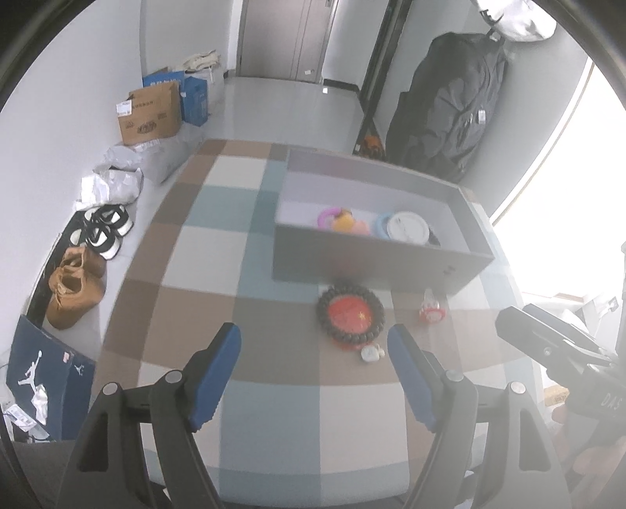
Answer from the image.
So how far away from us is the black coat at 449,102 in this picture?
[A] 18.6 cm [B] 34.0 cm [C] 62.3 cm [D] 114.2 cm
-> B
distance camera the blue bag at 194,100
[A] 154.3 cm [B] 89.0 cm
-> B
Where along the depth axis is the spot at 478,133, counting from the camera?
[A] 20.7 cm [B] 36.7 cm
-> B
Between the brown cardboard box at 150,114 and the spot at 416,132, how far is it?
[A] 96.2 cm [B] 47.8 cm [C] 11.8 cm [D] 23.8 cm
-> A
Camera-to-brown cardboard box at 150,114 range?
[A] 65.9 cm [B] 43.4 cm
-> A
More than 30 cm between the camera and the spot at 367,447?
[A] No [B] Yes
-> A
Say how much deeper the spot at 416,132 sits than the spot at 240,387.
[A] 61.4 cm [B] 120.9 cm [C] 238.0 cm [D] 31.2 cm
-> D
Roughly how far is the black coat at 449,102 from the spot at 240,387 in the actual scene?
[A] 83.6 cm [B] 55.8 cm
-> B
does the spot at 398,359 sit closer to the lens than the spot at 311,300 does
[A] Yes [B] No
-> A
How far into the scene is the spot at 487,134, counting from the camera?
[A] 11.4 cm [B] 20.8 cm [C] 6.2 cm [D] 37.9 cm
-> D
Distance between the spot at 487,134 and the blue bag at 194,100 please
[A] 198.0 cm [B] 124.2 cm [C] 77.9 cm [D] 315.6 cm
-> B
